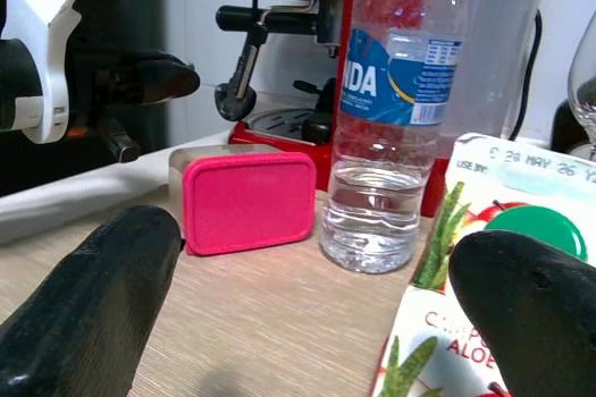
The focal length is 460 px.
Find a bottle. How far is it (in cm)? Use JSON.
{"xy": [409, 8], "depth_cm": 23.4}
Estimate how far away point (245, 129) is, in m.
0.47
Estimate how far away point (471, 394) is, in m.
0.14
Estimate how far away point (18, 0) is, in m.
0.23
